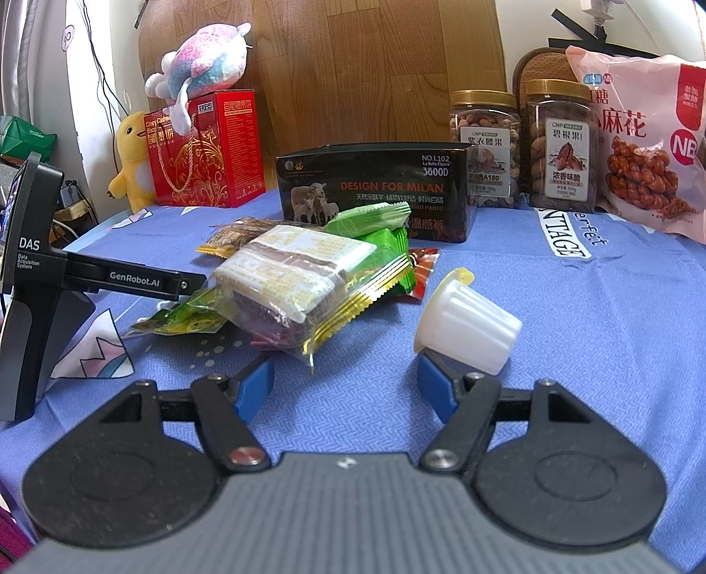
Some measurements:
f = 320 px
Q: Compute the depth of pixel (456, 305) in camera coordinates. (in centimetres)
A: 14.7 centimetres
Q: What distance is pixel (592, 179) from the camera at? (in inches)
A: 12.2 inches
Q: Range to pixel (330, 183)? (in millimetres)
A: 328 millimetres
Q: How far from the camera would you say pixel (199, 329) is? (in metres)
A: 0.199 metres
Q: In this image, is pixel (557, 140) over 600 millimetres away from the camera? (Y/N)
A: N
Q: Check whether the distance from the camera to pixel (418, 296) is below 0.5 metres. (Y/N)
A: Y
